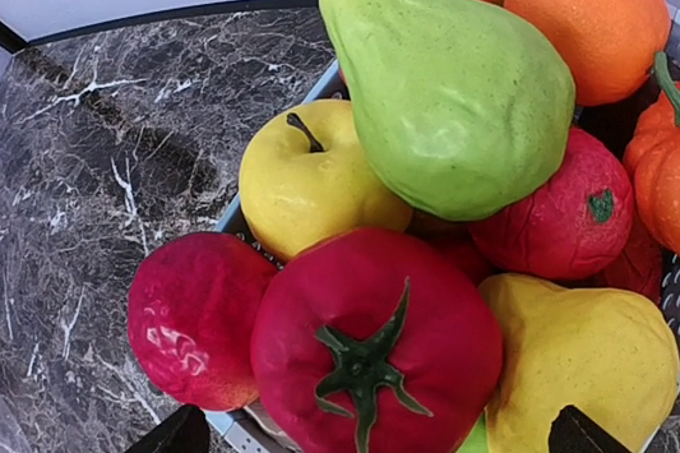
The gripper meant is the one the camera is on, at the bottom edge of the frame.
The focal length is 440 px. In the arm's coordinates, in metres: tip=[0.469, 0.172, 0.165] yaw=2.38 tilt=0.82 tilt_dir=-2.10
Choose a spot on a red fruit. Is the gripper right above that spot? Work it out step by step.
Red fruit: pixel (561, 232)
Spot straight below the gripper: (392, 429)
Error right in the image ≈ 0.053 m
Error up in the image ≈ 0.059 m
Image right, in the arm's axes = (cos(yaw), sin(yaw)) = (cos(2.38), sin(2.38)) = (-0.724, 0.690)
Image up, in the arm's axes = (-sin(yaw), cos(yaw)) = (-0.690, -0.724)
Move = error right · image right + error up · image up = 0.053 · (-0.724, 0.690) + 0.059 · (-0.690, -0.724) = (-0.079, -0.006) m
Target = tip + move = (0.469, 0.172) + (-0.079, -0.006) = (0.390, 0.166) m
Distance to move = √((-0.079)² + (-0.006)²) = 0.079 m
Lined up (within 0.02 m)? 0.079 ≥ 0.02, so no
